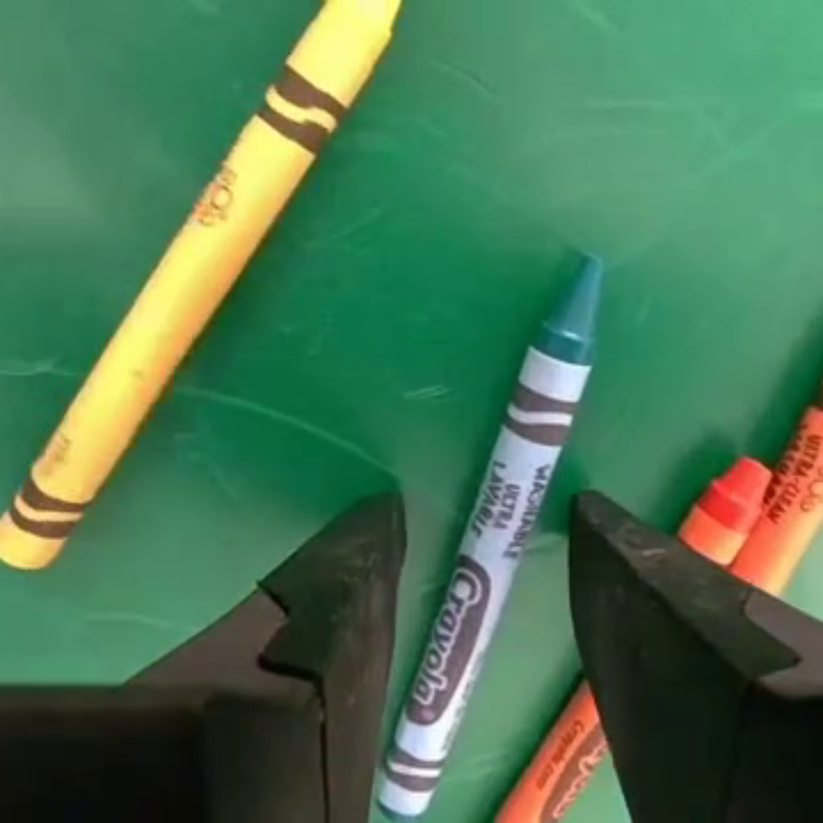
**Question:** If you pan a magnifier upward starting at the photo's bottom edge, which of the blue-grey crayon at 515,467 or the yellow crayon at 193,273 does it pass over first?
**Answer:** the blue-grey crayon

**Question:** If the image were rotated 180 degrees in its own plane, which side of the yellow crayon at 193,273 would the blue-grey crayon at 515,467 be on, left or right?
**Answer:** left

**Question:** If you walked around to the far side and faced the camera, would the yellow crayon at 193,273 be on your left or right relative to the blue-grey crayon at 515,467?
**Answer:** right

